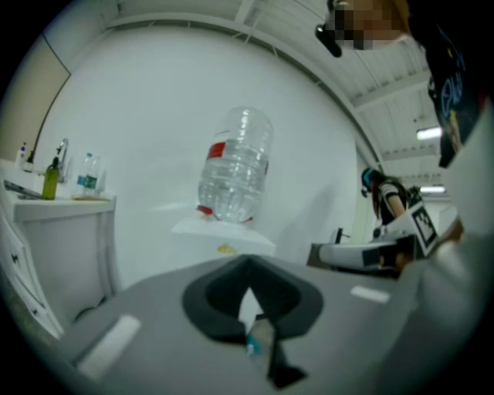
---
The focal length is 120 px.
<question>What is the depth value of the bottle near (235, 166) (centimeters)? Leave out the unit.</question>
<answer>34.2</answer>
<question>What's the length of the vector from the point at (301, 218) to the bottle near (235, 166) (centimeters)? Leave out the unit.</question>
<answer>70.0</answer>
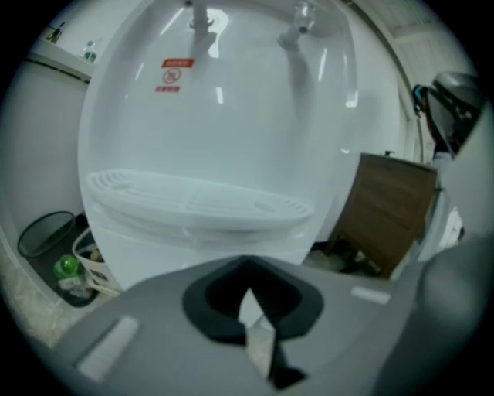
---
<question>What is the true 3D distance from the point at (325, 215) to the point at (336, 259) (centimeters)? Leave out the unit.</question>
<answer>38.1</answer>
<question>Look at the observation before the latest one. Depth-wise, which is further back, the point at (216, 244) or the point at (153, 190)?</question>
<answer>point at (153, 190)</answer>
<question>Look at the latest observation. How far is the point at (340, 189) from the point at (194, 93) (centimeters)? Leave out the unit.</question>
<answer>74.4</answer>
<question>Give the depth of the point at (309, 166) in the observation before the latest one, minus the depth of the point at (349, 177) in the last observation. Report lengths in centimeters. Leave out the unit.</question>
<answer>33.1</answer>
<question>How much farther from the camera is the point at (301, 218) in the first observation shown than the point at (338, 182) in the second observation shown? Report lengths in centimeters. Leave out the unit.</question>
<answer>28.6</answer>
